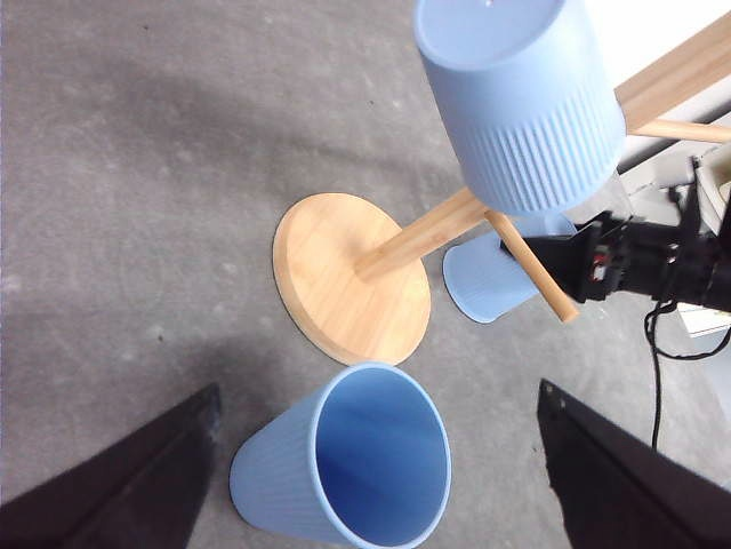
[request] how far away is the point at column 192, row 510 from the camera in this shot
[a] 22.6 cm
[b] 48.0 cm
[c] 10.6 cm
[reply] [c]
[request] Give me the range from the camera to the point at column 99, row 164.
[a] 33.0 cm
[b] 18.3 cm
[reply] [a]
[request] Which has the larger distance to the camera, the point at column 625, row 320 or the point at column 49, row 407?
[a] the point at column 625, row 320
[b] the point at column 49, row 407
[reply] [a]
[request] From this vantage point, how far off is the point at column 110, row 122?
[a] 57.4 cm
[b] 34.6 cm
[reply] [b]
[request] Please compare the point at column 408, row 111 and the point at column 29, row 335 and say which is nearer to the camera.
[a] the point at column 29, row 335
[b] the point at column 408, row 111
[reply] [a]
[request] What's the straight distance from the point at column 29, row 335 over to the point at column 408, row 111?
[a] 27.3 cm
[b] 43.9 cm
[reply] [b]
